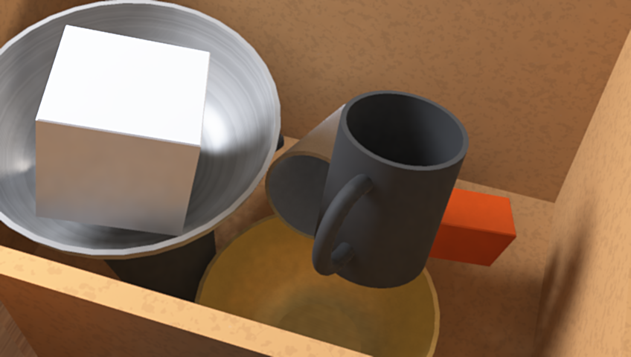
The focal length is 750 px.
Of the box at [120, 132] and the block at [474, 228], the one farther from the camera is the block.
The distance between the lens and the spot at pixel [461, 191] is 50.4 cm.
The mug at [386, 189] and the box at [120, 132] sit about 13.4 cm from each other.
The spot at pixel [118, 239] lies at a distance from the block at [474, 228] of about 22.3 cm.
The depth at the mug at [386, 189] is 38.3 cm.
The distance from the camera to the spot at pixel [223, 180] is 45.1 cm.
